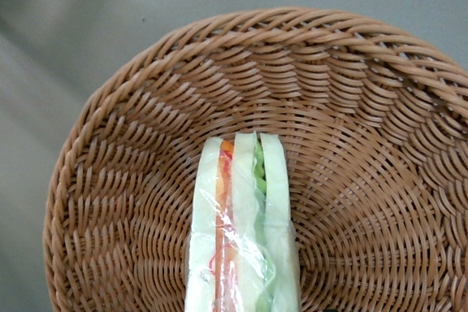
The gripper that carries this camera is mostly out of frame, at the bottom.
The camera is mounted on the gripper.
In the plane at right angles to the fingers, the tool must move to align with the round reddish-brown wicker basket near (x=378, y=162) by 9.3 cm to the right and 6.9 cm up.
For a straight-on approach to the sandwich near (x=240, y=276), shift the end effector 0.8 cm to the right and 2.3 cm up.
The gripper's remaining advance to be level with the round reddish-brown wicker basket near (x=378, y=162) is 4.6 cm.
